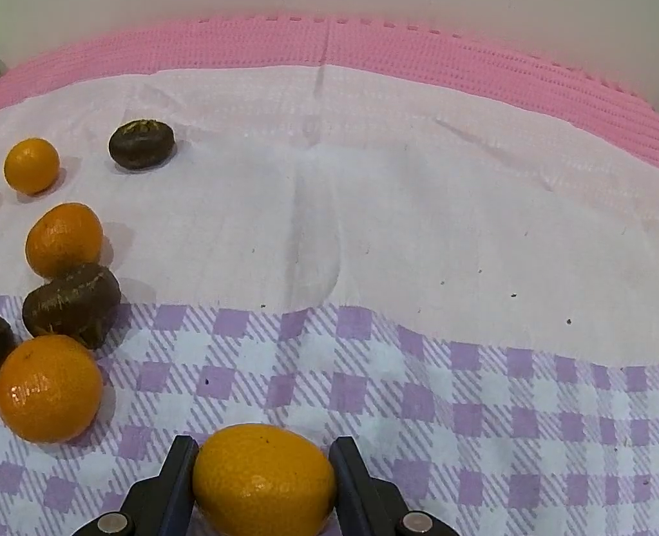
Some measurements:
Measure the straight-line distance from point column 246, row 488 to the orange citrus fruit located at column 265, row 484. In cm, please. Answer in JSON.
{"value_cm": 0.5}

Measure the straight-line distance from point column 527, row 105 to the pink mat located at column 393, row 58. In cm, please. Answer in JSON.
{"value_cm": 12.5}

Measure the straight-line distance from point column 279, row 126 to point column 89, row 388. In cm, please. Answer in JSON.
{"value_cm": 18.7}

Measure the straight-line distance from point column 69, row 419 to point column 160, row 370. In cm, please. Answer in JSON.
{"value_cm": 4.2}

what depth is the orange citrus fruit located at column 265, row 484 at
In cm, please. Answer in JSON.
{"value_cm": 8.5}

Give me the depth of the pink mat located at column 393, row 58. In cm, please. Answer in JSON.
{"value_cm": 32.5}

Give me the depth of point column 279, row 126. In cm, please. Answer in JSON.
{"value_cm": 23.6}

Find the depth of point column 246, row 488. In cm, please. Answer in JSON.
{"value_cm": 8.4}

